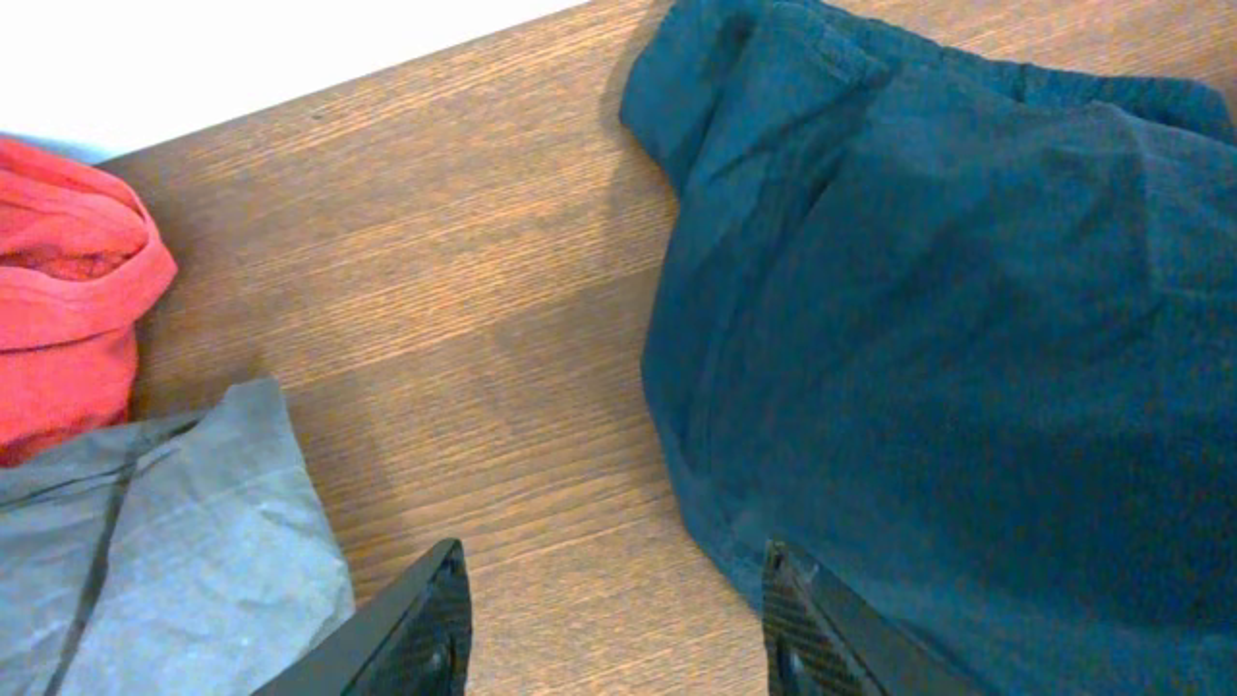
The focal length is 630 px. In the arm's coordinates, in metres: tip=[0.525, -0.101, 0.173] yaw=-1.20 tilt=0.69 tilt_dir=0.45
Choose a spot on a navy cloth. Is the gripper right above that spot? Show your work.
Navy cloth: at (942, 347)
Going straight down, the gripper lands at: (643, 525)
Gap right in the picture ≈ 0.120 m
Gap up in the picture ≈ 0.070 m
Picture right, in the arm's axes = (cos(yaw), sin(yaw)) = (cos(-1.20), sin(-1.20)) = (0.362, -0.932)
Picture up, in the arm's axes = (-sin(yaw), cos(yaw)) = (0.932, 0.362)
Move = gap right · picture right + gap up · picture up = 0.120 · (0.362, -0.932) + 0.070 · (0.932, 0.362) = (0.109, -0.087) m
Target = tip + move = (0.525, -0.101) + (0.109, -0.087) = (0.634, -0.188) m
Length of the move = √(0.109² + (-0.087)²) = 0.139 m
Lined up (within 0.02 m)? 0.139 ≥ 0.02, so no
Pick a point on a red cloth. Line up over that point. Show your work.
Red cloth: at (87, 267)
Going straight down, the gripper lands at: (643, 525)
Gap right in the picture ≈ -0.252 m
Gap up in the picture ≈ 0.111 m
Picture right, in the arm's axes = (cos(yaw), sin(yaw)) = (cos(-1.20), sin(-1.20)) = (0.362, -0.932)
Picture up, in the arm's axes = (-sin(yaw), cos(yaw)) = (0.932, 0.362)
Move = gap right · picture right + gap up · picture up = -0.252 · (0.362, -0.932) + 0.111 · (0.932, 0.362) = (0.012, 0.275) m
Target = tip + move = (0.525, -0.101) + (0.012, 0.275) = (0.537, 0.174) m
Length of the move = √(0.012² + 0.275²) = 0.275 m
Lined up before the move (within 0.02 m)? 0.275 ≥ 0.02, so no
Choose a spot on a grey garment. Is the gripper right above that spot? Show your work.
Grey garment: at (169, 550)
Going straight down, the gripper lands at: (643, 525)
Gap right in the picture ≈ -0.176 m
Gap up in the picture ≈ -0.009 m
Picture right, in the arm's axes = (cos(yaw), sin(yaw)) = (cos(-1.20), sin(-1.20)) = (0.362, -0.932)
Picture up, in the arm's axes = (-sin(yaw), cos(yaw)) = (0.932, 0.362)
Move = gap right · picture right + gap up · picture up = -0.176 · (0.362, -0.932) + (-0.009) · (0.932, 0.362) = (-0.072, 0.161) m
Target = tip + move = (0.525, -0.101) + (-0.072, 0.161) = (0.453, 0.060) m
Length of the move = √((-0.072)² + 0.161²) = 0.176 m
Lined up (within 0.02 m)? 0.176 ≥ 0.02, so no
